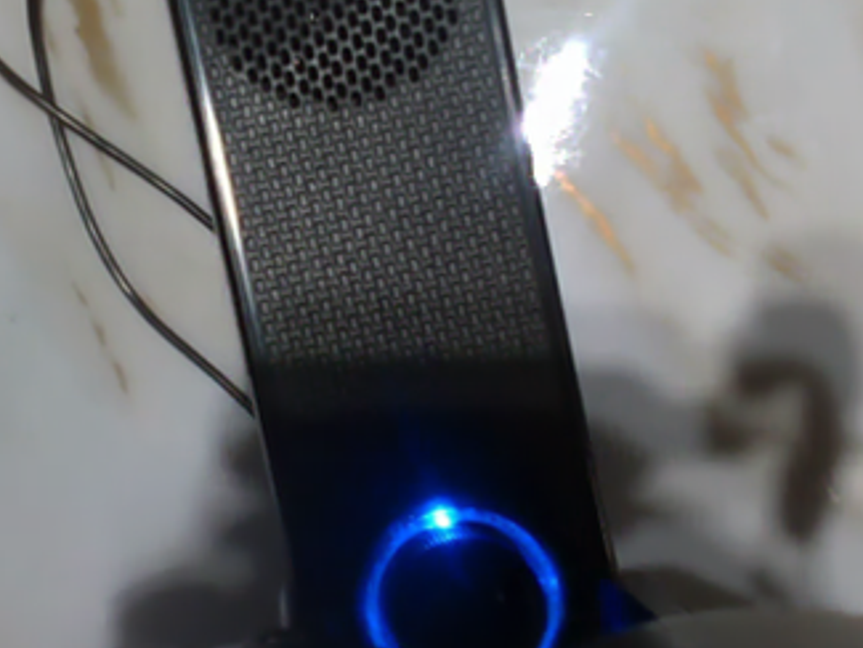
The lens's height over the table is 27.7cm.
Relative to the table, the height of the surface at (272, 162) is 6.0cm.
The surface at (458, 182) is 5.8cm above the table.
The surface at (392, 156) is 5.9cm above the table.
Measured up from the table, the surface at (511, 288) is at 5.8cm.
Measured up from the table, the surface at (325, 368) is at 5.9cm.
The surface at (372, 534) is 5.8cm above the table.
